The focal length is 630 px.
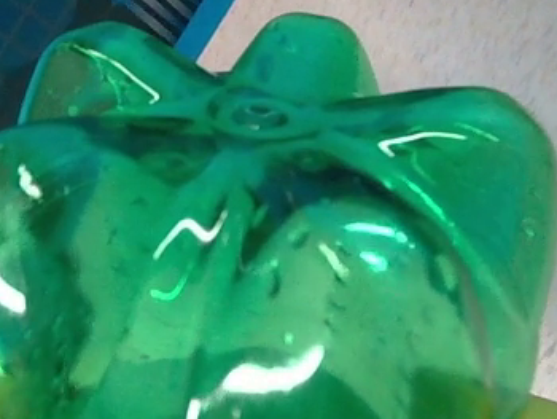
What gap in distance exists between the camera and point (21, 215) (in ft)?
0.192

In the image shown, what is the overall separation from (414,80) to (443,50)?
31 mm

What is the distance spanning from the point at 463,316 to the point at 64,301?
37 millimetres

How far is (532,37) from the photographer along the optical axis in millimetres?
442

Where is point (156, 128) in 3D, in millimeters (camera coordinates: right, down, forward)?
(-13, -9, 66)

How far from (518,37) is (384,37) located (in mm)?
113

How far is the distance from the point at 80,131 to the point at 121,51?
0.021 m

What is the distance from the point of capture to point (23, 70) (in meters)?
0.633

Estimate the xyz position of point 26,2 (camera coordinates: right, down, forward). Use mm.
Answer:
(-261, -215, 612)

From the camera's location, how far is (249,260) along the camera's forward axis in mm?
57

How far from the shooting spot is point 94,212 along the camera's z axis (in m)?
0.059

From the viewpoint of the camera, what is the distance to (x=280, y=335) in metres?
0.056

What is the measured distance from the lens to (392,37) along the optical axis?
519 millimetres

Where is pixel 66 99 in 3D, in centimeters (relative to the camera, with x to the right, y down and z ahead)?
(-2.8, -1.4, 7.8)

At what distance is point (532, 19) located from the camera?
44.7 centimetres

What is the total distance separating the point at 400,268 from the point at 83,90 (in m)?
0.047

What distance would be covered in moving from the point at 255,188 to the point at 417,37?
47.7 cm

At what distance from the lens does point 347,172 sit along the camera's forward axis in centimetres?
6.3
